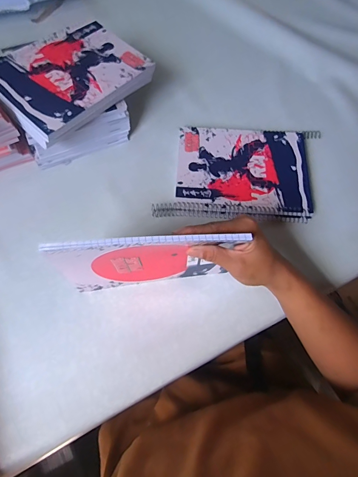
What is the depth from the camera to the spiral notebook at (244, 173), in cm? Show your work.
Edge pixels: (177, 167), (309, 177)
Physical size across the line of sight: about 20.2 cm
Apparent size = sqrt((309 - 177)^2 + (177 - 167)^2) = 132 px
Focal length: about 320 px
Distance from the camera = focal length * physical size / apparent size = 320 * 20.2 / 132 = 49.0 cm
